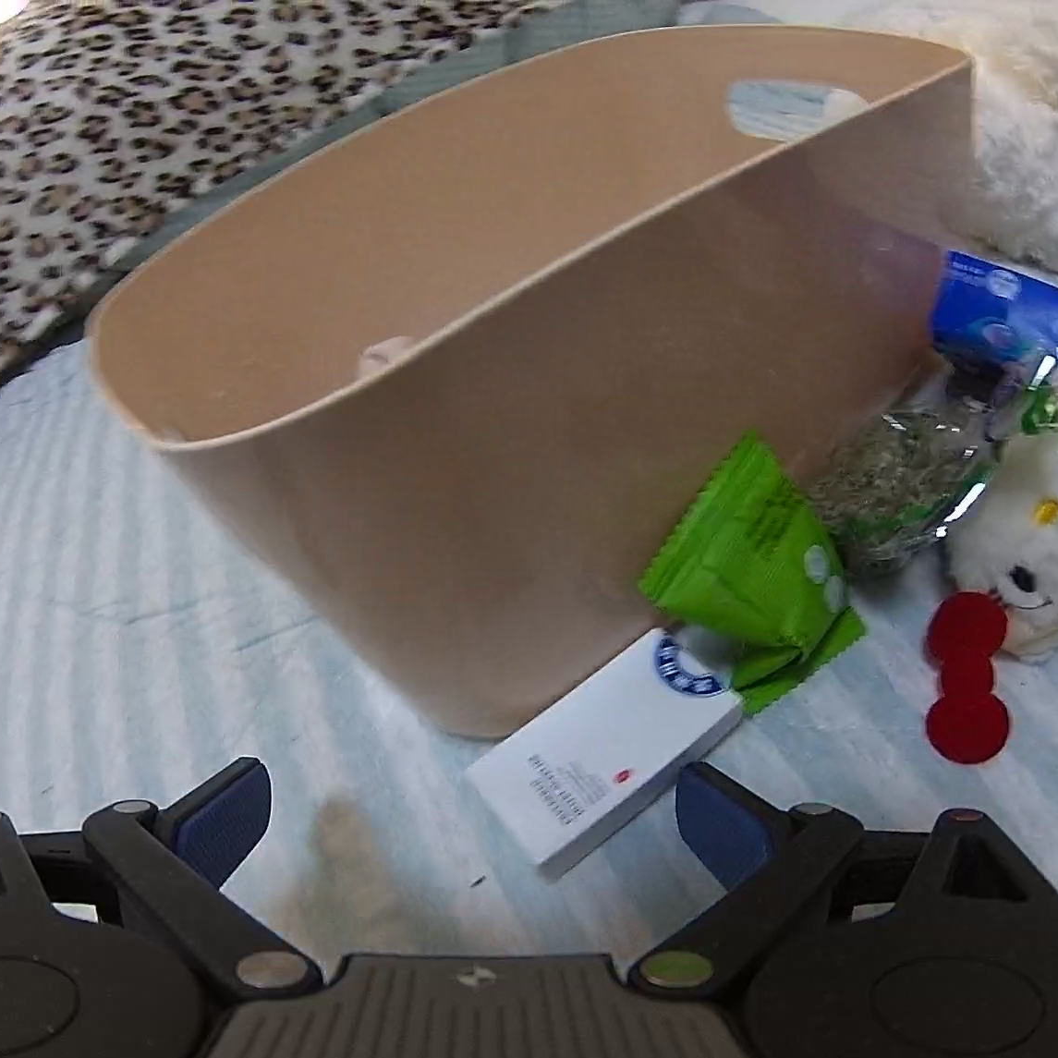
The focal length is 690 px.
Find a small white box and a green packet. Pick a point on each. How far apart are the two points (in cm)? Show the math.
Small white box: at (595, 757), depth: about 15.1 cm
Green packet: at (749, 565), depth: about 14.2 cm
Difference in the image plane: about 5.4 cm
Depth difference = 15.1 - 14.2 = 0.9 cm
Total distance = sqrt(difference in the image plane^2 + depth difference^2) = sqrt(5.4^2 + 0.9^2) = 5.5 cm
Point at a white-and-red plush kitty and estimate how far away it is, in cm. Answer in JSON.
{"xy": [1057, 502], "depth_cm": 11.2}
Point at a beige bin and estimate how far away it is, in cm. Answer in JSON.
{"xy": [621, 281], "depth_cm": 10.2}
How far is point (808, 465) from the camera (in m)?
0.17
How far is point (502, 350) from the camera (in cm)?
9.9
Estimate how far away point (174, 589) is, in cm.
25.4
